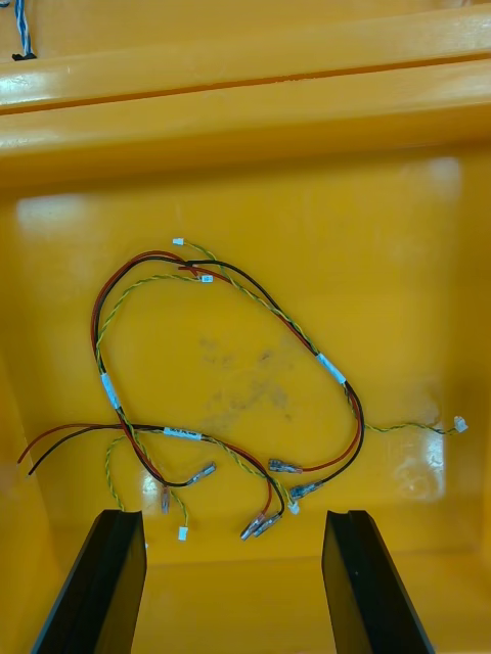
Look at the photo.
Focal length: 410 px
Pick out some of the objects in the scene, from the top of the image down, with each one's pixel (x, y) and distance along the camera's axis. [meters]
- yellow plastic bin: [337, 154]; 0.210 m
- red black cable harness: [195, 267]; 0.227 m

